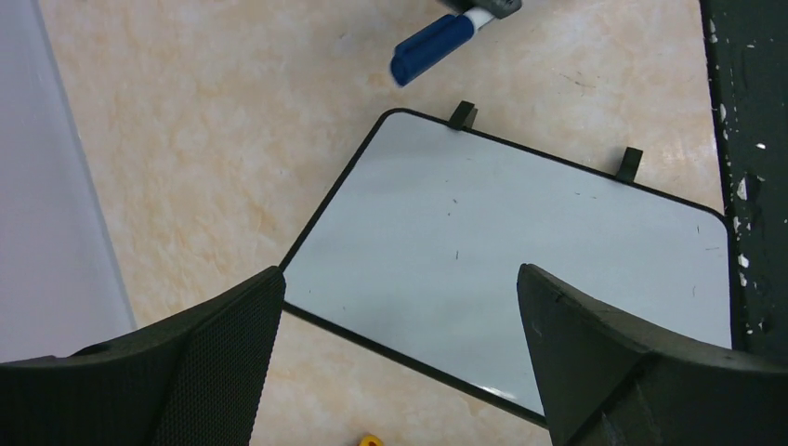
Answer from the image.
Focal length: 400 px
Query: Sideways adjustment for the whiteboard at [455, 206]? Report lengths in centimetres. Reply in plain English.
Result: Measured left/right from the fingertips, the whiteboard at [455, 206] sits 4.2 centimeters to the right.
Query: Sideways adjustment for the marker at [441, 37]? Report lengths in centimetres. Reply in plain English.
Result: Measured left/right from the fingertips, the marker at [441, 37] sits 1.6 centimeters to the right.
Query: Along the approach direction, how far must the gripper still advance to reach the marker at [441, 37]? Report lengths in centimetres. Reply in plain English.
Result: The forward distance from the fingertips along the tool axis to the marker at [441, 37] is 8.0 centimeters.
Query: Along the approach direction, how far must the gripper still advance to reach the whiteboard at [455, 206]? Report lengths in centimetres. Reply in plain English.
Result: In the pointing direction, the distance still to close between the jaws and the whiteboard at [455, 206] is 12.7 centimeters.
